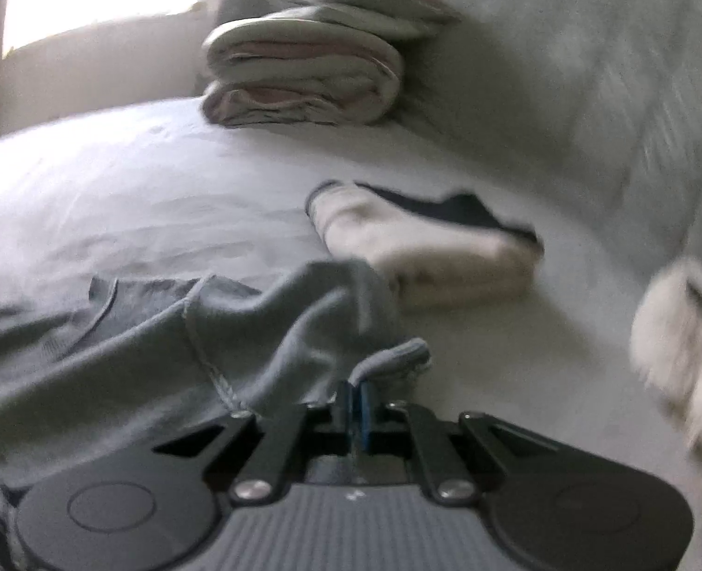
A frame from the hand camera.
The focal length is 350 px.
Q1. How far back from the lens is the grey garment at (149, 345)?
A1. 18.3 cm

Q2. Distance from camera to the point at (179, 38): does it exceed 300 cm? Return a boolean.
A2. false

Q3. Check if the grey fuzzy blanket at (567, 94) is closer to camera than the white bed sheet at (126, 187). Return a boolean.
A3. false

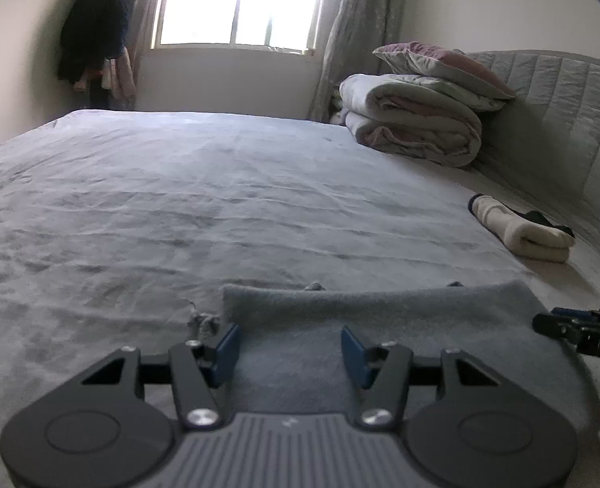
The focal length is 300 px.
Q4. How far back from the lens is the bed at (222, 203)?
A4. 35.2 cm

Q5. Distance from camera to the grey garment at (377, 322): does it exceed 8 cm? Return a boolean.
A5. true

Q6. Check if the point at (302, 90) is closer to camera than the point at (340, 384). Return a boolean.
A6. false

